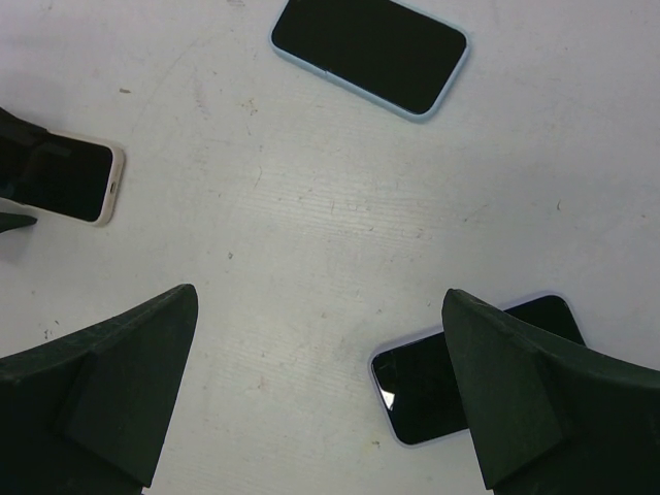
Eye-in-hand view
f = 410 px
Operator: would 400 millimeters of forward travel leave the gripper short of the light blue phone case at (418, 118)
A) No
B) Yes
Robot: A
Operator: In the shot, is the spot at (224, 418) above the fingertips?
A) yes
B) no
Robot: B
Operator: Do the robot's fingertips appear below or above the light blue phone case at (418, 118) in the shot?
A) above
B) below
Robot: B
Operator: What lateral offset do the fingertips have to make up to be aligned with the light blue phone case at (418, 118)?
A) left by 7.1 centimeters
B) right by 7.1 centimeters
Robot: B
